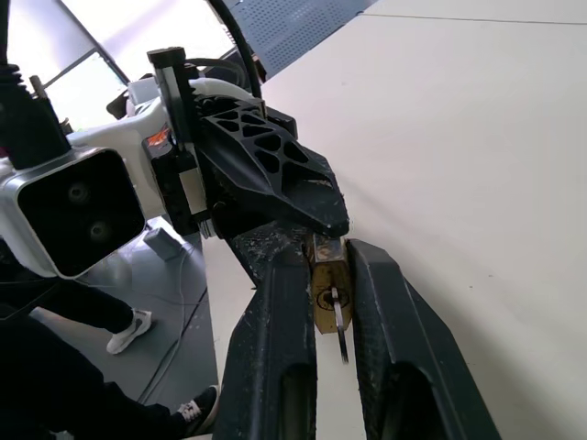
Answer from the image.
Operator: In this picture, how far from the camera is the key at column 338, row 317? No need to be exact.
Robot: approx. 8cm
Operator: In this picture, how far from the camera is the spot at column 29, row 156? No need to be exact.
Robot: approx. 13cm
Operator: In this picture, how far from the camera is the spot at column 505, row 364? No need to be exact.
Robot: approx. 16cm
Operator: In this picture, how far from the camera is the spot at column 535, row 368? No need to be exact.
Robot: approx. 15cm
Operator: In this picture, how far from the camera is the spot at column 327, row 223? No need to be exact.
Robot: approx. 9cm
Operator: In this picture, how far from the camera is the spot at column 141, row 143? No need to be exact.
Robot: approx. 15cm
